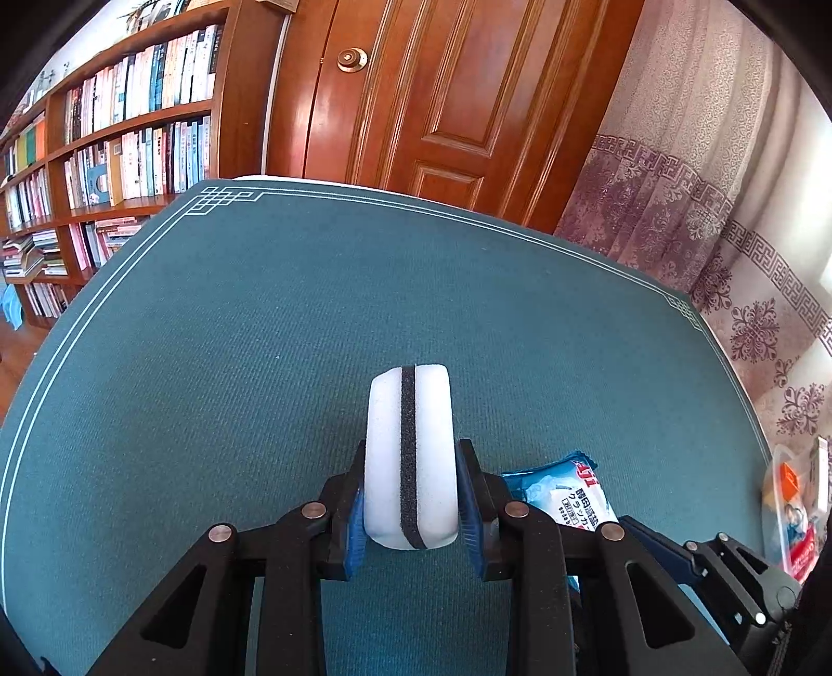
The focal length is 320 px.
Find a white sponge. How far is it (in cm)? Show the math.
Position in the image: (411, 463)
Edges: (365, 460), (454, 455)
Apparent span = √((454 - 365)² + (460 - 455)²) = 89 px
Physical span ≈ 2.8 cm
Depth = focal length · physical span / apparent span = 320 · 2.8 / 89 = 10.1 cm
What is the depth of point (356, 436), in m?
0.143
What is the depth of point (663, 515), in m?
0.146
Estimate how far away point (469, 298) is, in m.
0.229
